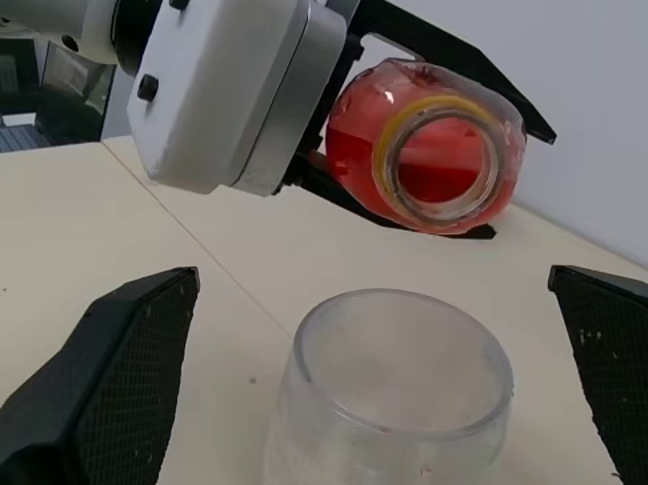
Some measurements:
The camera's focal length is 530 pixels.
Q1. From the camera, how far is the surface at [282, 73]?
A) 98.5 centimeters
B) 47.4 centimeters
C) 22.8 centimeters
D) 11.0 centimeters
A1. D)

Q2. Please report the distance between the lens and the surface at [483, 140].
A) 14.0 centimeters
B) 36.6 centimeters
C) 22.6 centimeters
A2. A)

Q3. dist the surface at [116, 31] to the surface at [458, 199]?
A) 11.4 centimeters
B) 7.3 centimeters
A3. A)

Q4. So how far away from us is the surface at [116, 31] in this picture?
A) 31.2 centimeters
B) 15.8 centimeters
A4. B)

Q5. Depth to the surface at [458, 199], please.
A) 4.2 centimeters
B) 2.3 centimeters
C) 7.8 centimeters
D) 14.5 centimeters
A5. D)

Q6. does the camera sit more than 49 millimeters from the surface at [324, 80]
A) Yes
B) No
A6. A)

